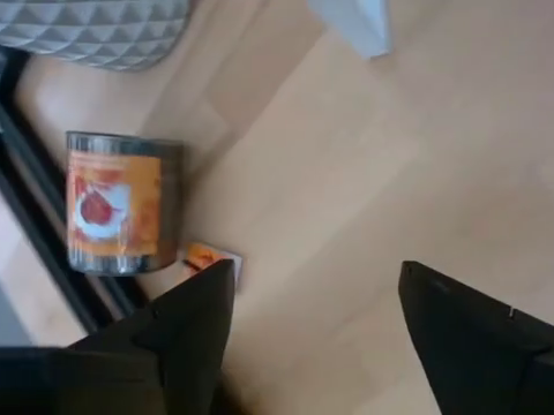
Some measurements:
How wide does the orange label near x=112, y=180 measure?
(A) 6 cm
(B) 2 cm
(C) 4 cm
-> A
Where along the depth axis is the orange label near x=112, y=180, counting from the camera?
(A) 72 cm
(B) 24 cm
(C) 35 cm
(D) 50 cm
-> B
